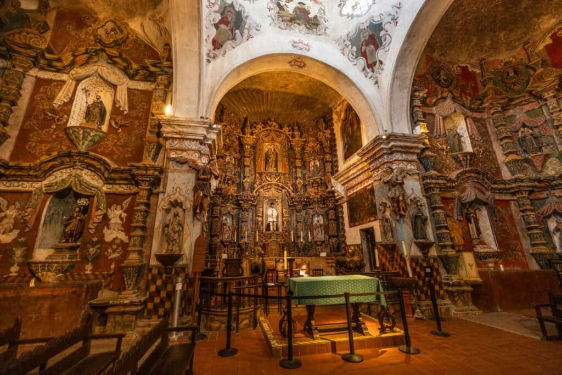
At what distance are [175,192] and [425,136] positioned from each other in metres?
7.67

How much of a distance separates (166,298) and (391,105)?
335 inches

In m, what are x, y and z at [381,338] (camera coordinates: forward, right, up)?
(3.96, 1.69, -2.55)

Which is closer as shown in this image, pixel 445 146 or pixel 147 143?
pixel 147 143

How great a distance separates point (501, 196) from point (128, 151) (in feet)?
38.9

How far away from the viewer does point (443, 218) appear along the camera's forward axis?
710 centimetres

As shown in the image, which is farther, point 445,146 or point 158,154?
point 445,146

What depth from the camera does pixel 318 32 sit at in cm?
844

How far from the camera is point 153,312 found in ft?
17.2

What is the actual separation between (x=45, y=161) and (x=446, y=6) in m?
11.4

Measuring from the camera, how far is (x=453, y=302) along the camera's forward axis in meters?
6.45

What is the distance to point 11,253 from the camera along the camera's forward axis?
5086mm

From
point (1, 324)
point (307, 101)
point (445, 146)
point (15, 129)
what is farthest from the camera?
point (307, 101)

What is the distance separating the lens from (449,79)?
8.81m

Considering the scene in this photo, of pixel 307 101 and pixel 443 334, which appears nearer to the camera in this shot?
pixel 443 334

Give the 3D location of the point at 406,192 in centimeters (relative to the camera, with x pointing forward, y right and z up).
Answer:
(707, 380, -15)

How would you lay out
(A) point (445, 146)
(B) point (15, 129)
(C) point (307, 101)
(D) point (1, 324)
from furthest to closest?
(C) point (307, 101) > (A) point (445, 146) > (B) point (15, 129) > (D) point (1, 324)

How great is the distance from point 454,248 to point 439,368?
489 cm

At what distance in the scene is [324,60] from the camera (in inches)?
323

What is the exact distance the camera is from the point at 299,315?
18.0ft

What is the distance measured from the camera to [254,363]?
11.2 ft

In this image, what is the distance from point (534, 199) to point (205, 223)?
10.8 metres

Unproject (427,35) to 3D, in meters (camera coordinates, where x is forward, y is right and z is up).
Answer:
(7.35, 4.59, 4.75)
